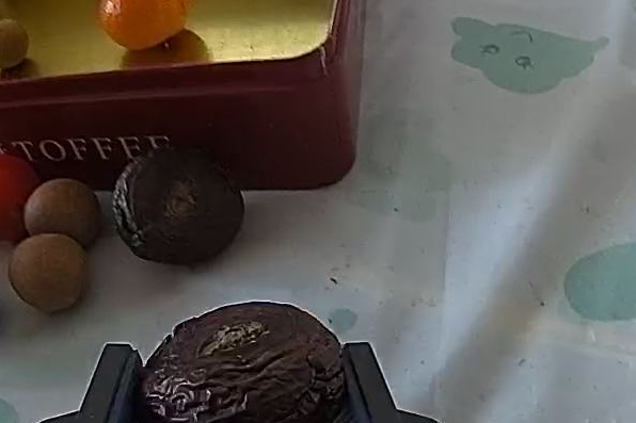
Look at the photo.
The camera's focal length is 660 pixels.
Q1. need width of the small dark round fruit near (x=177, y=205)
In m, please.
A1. roughly 0.038 m

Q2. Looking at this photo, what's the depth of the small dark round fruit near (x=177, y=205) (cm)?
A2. roughly 19.1 cm

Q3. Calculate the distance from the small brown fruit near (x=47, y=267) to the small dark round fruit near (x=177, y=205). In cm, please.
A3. roughly 4.4 cm

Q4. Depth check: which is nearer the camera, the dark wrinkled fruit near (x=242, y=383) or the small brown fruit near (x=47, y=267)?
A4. the dark wrinkled fruit

